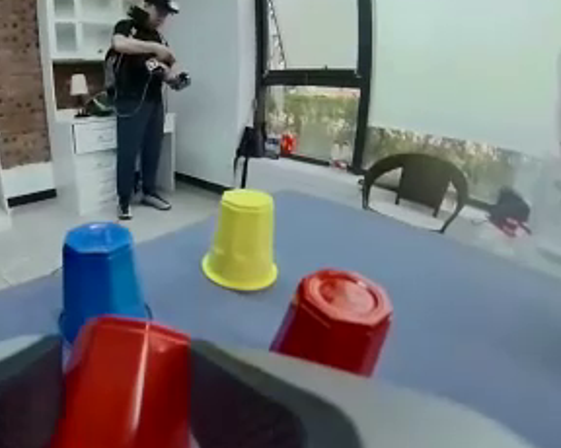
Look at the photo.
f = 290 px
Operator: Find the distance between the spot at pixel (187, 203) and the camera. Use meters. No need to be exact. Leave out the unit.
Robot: 2.5
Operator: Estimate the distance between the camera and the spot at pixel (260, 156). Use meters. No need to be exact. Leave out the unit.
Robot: 2.6
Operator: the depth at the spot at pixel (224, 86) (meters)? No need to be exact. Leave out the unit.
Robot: 2.4
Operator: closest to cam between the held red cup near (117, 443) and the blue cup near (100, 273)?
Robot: held red cup
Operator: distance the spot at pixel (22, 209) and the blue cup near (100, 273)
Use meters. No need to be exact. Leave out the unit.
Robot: 2.6
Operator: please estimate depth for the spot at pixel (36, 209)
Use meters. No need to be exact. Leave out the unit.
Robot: 1.8
